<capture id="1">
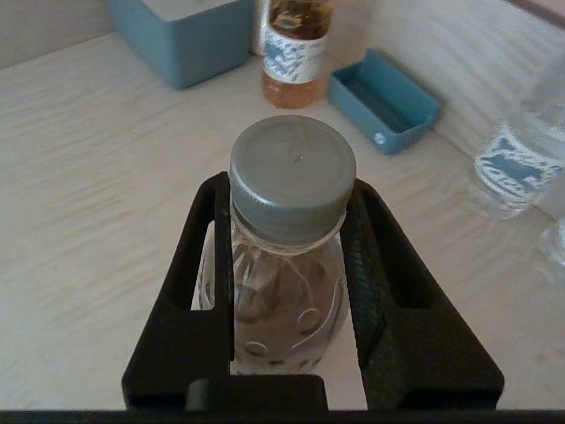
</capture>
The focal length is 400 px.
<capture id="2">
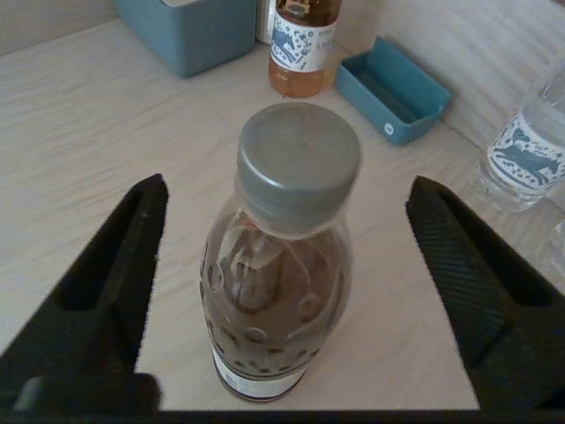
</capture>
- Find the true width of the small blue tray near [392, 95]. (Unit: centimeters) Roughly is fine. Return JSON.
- {"estimate_cm": 8}
